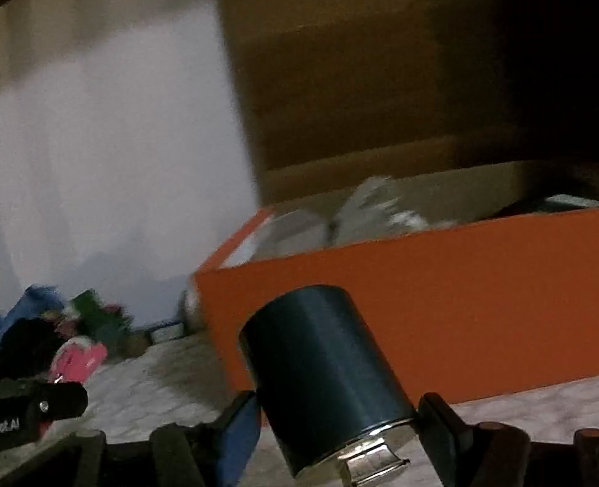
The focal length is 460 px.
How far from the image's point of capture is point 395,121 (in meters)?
0.435

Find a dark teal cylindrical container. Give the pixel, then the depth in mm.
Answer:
(326, 377), 124 mm

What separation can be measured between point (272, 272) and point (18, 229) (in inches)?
15.75

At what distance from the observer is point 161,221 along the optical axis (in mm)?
473

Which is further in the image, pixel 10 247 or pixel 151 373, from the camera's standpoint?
pixel 10 247

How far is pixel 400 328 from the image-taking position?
0.788 feet

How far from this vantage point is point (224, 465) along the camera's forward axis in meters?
0.094

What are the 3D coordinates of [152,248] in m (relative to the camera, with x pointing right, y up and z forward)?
(-0.155, -0.002, 0.479)

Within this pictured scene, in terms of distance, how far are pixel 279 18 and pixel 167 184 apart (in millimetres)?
200

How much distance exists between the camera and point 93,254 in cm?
48.3

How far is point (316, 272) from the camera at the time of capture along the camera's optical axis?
0.239 m

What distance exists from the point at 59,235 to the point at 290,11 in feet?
1.122

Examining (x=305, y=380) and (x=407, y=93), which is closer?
(x=305, y=380)

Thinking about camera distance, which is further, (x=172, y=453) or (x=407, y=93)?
(x=407, y=93)

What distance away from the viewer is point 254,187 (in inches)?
18.20

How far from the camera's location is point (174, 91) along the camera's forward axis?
44.7 cm

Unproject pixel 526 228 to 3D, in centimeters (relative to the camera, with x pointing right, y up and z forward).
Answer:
(11.2, 1.0, 21.3)

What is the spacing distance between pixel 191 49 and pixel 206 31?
24 mm
